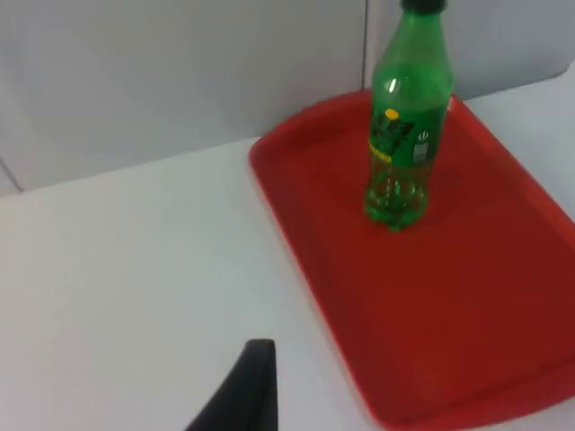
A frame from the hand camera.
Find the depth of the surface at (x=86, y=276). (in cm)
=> ~53.4 cm.
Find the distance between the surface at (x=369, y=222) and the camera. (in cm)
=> ~55.3 cm.
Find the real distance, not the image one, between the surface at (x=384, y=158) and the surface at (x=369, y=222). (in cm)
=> ~9.9 cm.
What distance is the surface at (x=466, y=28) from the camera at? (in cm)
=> ~60.3 cm.
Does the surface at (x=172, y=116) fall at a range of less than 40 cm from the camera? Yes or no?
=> No.
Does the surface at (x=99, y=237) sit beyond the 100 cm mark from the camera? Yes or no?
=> No.
